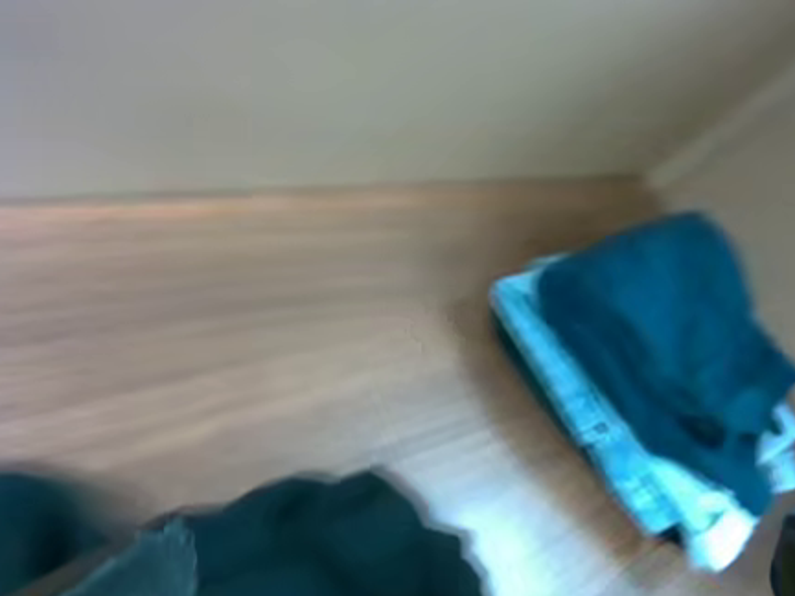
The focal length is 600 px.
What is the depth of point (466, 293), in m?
0.539
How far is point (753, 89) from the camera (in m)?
0.725
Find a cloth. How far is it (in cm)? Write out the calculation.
Pixel: (645, 297)
Edges: (607, 238), (755, 452)
Size in the image = √((755 − 607)² + (452 − 238)²) = 260 px
True size ≈ 20.9 cm
Depth = focal length × true size ÷ size in the image = 600 × 20.9 ÷ 260 = 48.2 cm
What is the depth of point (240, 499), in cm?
34.6
